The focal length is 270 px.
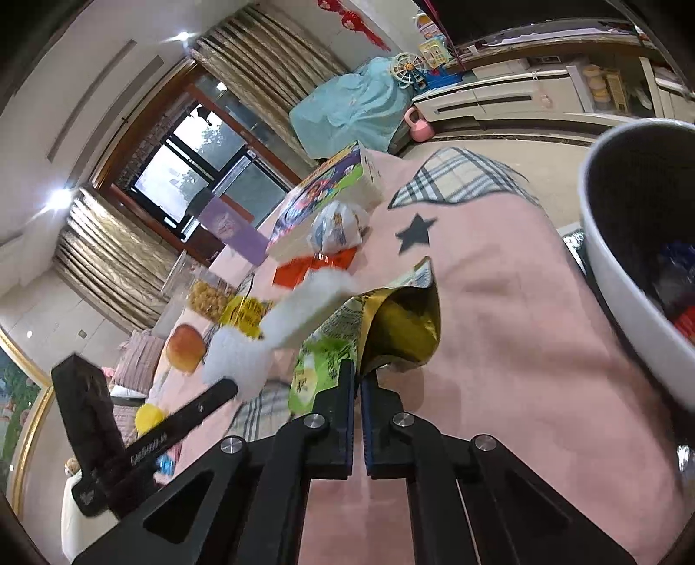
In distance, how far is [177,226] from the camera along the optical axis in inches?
129.04

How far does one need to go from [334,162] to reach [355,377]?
1.281 feet

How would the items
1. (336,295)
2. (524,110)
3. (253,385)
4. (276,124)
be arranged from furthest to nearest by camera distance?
(276,124) > (524,110) > (253,385) > (336,295)

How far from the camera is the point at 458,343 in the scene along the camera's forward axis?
143 mm

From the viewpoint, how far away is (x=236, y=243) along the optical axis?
48.4cm

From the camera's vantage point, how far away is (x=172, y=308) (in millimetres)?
2237

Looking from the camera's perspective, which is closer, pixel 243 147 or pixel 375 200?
pixel 375 200

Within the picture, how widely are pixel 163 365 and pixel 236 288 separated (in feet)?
5.279

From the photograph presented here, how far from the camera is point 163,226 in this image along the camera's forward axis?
7.198 ft

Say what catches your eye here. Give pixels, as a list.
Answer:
- white bin [625,313]

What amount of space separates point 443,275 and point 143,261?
286.4 centimetres

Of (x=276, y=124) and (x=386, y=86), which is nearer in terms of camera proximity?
(x=386, y=86)

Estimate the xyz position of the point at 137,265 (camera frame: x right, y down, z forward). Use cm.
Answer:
(-216.1, -32.9, 201.6)

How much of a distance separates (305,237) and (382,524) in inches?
12.88

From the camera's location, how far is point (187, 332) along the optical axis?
1.428 ft

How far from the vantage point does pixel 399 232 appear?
0.815 ft

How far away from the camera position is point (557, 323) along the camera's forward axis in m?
0.101

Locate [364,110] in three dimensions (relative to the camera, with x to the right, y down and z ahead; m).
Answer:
(0.073, -1.245, 1.456)
